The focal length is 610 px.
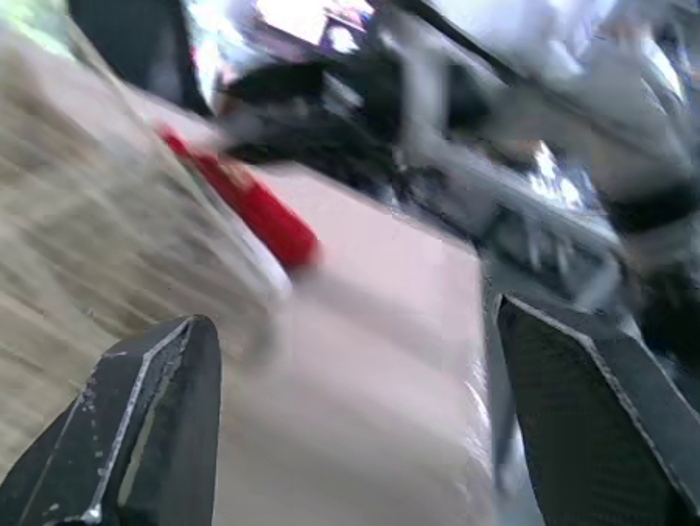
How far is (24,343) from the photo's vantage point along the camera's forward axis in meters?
0.295

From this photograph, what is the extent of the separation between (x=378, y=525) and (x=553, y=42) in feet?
0.866

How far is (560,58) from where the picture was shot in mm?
332

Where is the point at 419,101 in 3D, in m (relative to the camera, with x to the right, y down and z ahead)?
(0.032, -0.076, 0.298)

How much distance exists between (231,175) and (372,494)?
268 millimetres

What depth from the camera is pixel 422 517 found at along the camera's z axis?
12.91 inches

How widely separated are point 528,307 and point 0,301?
29.6cm

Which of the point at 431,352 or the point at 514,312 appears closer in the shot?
the point at 514,312

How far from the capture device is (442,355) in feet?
1.609

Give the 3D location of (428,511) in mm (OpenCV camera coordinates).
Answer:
(43, 135, 335)

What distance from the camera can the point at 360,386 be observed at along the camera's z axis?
40.6 cm

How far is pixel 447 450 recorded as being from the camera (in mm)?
387

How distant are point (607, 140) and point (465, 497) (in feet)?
0.697

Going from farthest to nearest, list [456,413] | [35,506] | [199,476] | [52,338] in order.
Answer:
[456,413], [52,338], [199,476], [35,506]

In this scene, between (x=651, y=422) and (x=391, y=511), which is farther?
(x=391, y=511)

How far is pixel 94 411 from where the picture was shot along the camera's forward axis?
63 mm

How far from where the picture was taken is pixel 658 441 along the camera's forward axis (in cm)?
6.3

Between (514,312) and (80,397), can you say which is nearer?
(80,397)

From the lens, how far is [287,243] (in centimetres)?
49.1

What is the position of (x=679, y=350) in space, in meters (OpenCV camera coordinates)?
(0.197, 0.053, 0.385)

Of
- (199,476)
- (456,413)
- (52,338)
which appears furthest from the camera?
(456,413)
